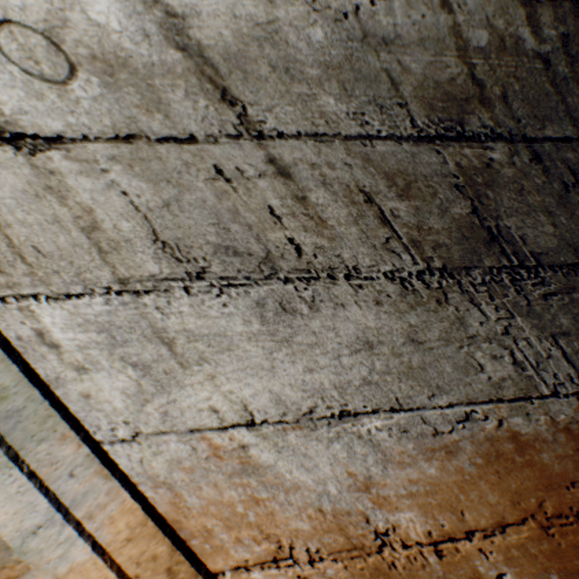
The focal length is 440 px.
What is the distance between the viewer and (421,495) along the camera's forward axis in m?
0.92

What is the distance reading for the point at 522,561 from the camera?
96cm

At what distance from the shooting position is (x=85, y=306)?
82 centimetres

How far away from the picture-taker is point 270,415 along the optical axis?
88cm

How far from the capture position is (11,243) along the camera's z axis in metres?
0.80

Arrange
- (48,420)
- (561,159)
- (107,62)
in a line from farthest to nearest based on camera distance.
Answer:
(561,159) → (48,420) → (107,62)

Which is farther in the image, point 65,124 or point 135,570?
point 135,570

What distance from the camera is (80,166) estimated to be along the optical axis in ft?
2.59

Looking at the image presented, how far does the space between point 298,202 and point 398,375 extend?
40 centimetres

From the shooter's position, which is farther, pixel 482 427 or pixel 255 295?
pixel 482 427

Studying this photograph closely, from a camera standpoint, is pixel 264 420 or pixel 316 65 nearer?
pixel 316 65

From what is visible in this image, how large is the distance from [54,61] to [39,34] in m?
0.04

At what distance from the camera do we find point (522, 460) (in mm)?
938

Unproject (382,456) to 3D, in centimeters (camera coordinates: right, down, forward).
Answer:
(19, 33, 91)

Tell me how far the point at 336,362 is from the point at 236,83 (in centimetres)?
56

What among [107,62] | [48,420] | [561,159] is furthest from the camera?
[561,159]

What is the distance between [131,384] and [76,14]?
2.10 ft

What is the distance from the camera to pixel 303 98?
0.79 m

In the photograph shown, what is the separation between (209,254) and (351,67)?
440 millimetres

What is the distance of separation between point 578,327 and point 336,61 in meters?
0.76

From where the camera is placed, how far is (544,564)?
965mm

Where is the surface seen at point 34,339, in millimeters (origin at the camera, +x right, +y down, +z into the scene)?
(-446, 84, 822)

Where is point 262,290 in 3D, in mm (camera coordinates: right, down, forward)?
(-49, -2, 852)
